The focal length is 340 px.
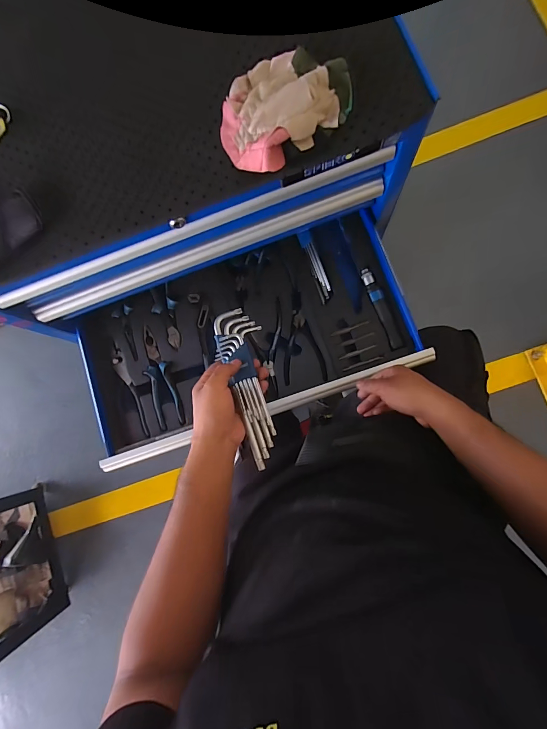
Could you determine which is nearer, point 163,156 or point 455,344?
point 163,156

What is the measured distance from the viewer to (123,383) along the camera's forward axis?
2.138 ft

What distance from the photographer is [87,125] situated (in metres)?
0.46

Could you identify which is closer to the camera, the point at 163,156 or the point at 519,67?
the point at 163,156

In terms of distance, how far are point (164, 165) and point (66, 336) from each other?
38.8 cm

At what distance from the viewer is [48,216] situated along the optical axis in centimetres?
43.2

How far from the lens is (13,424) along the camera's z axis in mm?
1467

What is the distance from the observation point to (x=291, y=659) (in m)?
0.21

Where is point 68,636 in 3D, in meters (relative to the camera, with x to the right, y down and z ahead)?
(-0.828, 1.100, 1.366)

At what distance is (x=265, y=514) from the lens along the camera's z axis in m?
0.39

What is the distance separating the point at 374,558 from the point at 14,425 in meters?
1.70

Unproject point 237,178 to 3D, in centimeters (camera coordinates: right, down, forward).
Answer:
(-4.4, -22.7, 41.3)

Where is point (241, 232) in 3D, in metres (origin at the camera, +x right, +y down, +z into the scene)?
(-0.054, -0.223, 0.571)

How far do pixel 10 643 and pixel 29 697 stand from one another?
0.64 metres

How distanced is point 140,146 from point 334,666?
563mm

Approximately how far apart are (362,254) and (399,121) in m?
0.25

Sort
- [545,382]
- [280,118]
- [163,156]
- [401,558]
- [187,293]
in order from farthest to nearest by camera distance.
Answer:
[545,382] > [187,293] > [163,156] > [280,118] > [401,558]

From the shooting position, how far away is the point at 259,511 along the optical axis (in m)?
0.41

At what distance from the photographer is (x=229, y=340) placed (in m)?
0.49

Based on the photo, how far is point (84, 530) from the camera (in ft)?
4.48

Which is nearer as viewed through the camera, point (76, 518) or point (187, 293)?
point (187, 293)

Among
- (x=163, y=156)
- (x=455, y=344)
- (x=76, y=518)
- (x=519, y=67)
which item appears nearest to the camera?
(x=163, y=156)

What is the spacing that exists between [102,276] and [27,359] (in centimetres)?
117.3
